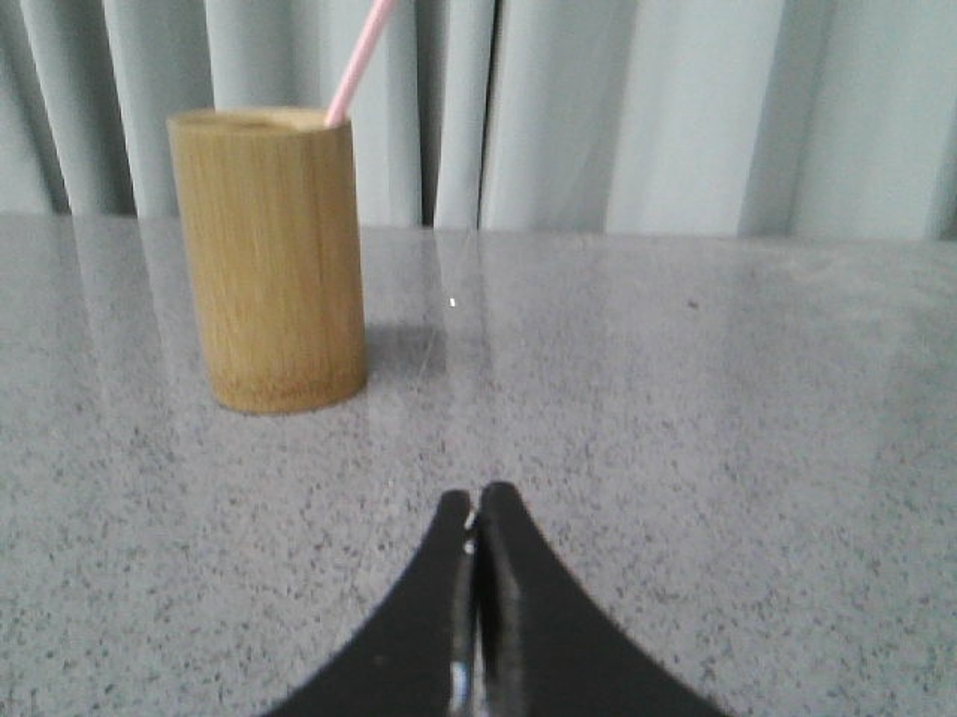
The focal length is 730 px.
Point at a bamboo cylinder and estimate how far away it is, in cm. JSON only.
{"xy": [263, 175], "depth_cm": 30.2}
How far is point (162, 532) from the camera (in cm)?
26.7
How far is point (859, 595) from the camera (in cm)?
24.3
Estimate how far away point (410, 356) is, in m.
0.415
